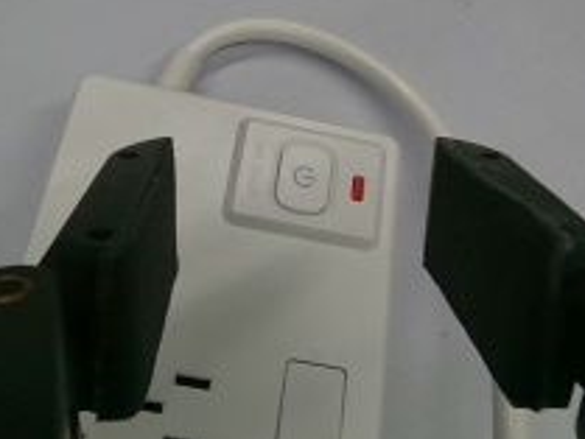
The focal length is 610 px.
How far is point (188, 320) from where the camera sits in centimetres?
13.7

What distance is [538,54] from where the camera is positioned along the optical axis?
0.211 meters

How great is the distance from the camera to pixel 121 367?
0.079 metres

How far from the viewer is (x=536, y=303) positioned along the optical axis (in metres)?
0.082

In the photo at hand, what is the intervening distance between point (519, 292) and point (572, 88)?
0.149m

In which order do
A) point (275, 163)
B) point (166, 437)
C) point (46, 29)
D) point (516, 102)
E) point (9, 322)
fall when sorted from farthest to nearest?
1. point (516, 102)
2. point (46, 29)
3. point (275, 163)
4. point (166, 437)
5. point (9, 322)

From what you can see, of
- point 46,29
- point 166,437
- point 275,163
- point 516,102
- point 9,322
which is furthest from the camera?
point 516,102

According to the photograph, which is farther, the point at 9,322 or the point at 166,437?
the point at 166,437

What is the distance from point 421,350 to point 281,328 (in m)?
0.049

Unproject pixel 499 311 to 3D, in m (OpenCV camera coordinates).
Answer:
(0.030, 0.013, 0.090)

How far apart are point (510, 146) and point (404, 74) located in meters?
0.041

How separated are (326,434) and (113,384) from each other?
2.64 inches

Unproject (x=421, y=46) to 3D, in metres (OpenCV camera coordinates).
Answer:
(0.043, -0.058, 0.203)

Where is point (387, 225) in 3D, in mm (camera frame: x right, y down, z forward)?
(23, 1, 153)

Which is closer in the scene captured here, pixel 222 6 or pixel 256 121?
pixel 256 121

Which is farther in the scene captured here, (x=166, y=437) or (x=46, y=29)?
(x=46, y=29)

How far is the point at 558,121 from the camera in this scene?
0.203 m

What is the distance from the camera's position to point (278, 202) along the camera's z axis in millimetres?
148

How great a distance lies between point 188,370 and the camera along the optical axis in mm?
133

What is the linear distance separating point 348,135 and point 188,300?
59 millimetres

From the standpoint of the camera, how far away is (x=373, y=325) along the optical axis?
5.67 inches

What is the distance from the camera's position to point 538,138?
7.85 inches

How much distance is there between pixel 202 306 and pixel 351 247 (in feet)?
0.126
